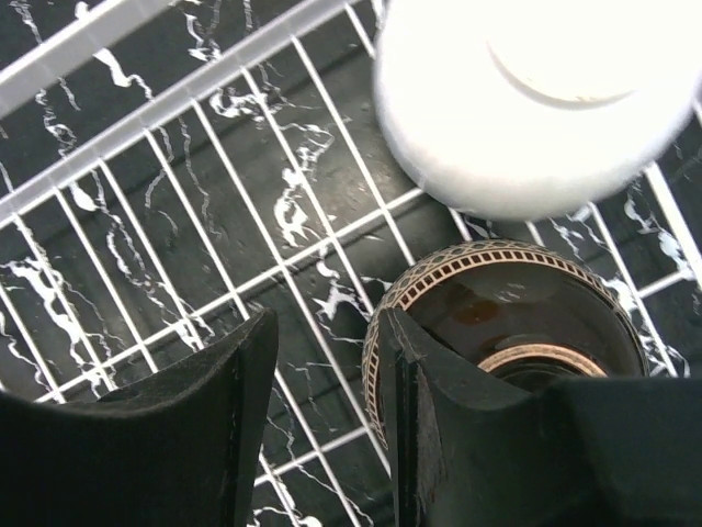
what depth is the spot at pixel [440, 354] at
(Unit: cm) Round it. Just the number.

10

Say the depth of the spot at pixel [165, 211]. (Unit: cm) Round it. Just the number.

24

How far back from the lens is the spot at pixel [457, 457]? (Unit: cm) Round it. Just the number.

6

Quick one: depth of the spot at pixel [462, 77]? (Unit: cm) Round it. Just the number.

13

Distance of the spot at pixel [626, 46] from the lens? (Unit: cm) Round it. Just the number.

11

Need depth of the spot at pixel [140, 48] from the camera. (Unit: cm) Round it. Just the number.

24

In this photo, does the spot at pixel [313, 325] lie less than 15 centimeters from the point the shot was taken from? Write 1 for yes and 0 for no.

0

